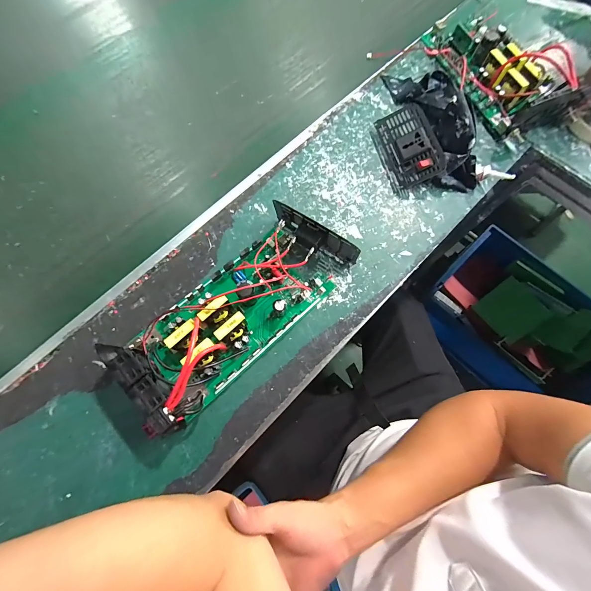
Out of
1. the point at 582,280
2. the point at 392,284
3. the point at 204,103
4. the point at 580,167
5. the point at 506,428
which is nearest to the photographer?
the point at 506,428

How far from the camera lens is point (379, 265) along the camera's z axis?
41.6cm

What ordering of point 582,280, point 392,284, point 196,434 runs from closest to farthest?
1. point 196,434
2. point 392,284
3. point 582,280

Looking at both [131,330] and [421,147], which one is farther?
[421,147]

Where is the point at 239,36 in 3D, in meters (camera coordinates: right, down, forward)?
(-0.151, -0.694, 0.760)

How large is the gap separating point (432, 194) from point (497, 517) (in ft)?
1.33

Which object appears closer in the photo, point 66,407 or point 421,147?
point 66,407

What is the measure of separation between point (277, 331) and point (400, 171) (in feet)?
1.02

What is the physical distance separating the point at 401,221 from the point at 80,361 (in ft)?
1.61

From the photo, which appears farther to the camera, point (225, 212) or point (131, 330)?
point (225, 212)

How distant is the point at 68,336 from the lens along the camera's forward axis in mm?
386

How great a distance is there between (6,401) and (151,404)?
21.8 centimetres

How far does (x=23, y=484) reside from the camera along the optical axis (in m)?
0.33

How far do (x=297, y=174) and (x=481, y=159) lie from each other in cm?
30.4

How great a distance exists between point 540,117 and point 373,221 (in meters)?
0.32

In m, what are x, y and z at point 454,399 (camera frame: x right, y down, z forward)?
(0.187, 0.121, 0.332)

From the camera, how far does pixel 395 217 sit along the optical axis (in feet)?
1.43

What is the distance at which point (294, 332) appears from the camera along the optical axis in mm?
390

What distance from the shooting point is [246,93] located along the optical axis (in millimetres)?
827

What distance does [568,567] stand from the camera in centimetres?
18.1

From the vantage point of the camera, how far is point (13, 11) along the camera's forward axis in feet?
2.22

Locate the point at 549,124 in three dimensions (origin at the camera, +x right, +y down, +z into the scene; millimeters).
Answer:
(428, -289, 478)

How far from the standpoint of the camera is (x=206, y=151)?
837 mm
